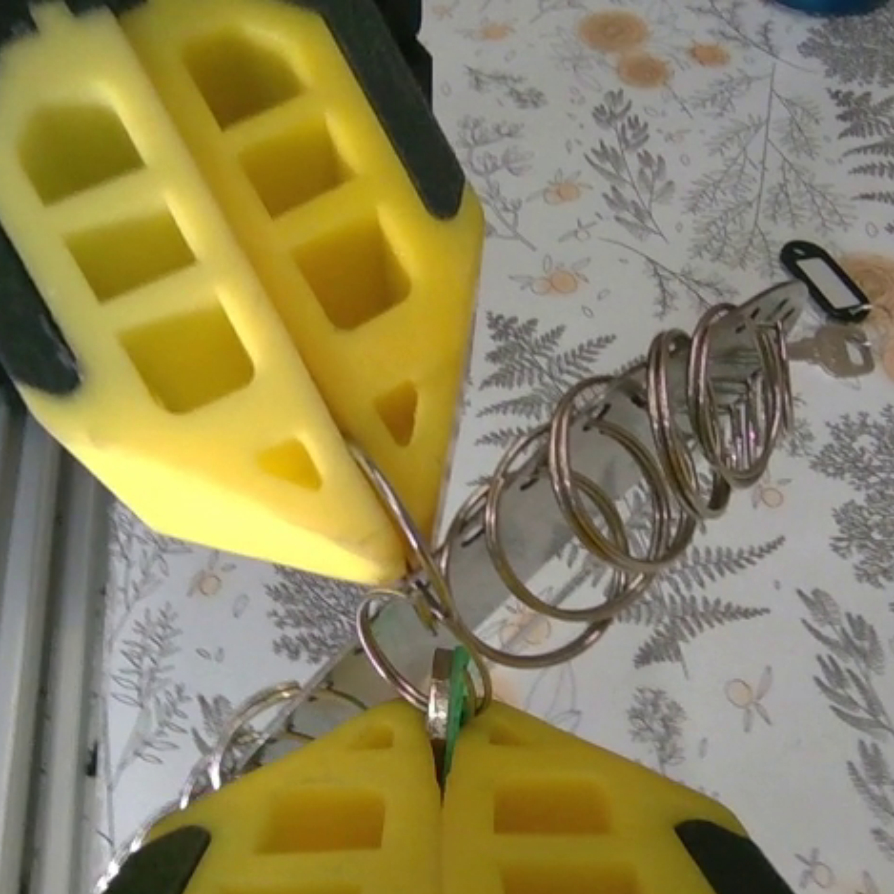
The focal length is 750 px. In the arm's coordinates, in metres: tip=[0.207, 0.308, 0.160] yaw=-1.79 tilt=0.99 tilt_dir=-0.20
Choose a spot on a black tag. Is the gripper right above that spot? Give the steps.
Black tag: pixel (841, 300)
Going straight down, the gripper lands at: (440, 740)
Error right in the picture: about 0.167 m
Error up in the picture: about 0.196 m
Picture right, in the arm's axes = (cos(yaw), sin(yaw)) = (cos(-1.79), sin(-1.79)) = (-0.217, -0.976)
Picture up, in the arm's axes = (-sin(yaw), cos(yaw)) = (0.976, -0.217)
Move = error right * picture right + error up * picture up = 0.167 * (-0.217, -0.976) + 0.196 * (0.976, -0.217) = (0.155, -0.206) m
Goal = tip + move = (0.207, 0.308) + (0.155, -0.206) = (0.362, 0.102) m
Distance to move = sqrt(0.155^2 + (-0.206)^2) = 0.258 m
Lined up (within 0.02 m)? 0.258 >= 0.02, so no
